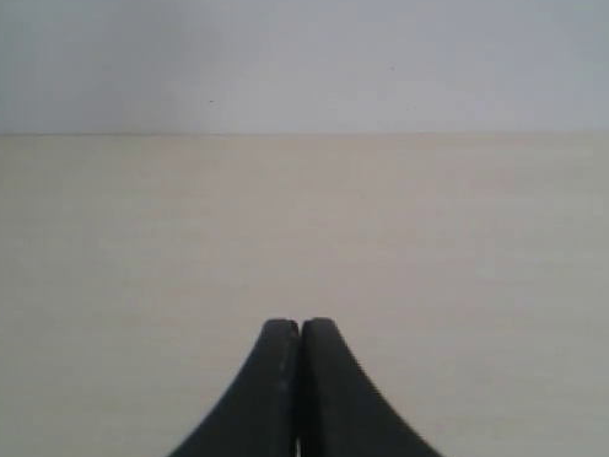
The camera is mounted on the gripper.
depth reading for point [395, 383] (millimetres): 390
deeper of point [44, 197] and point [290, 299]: point [44, 197]
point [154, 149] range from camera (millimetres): 694
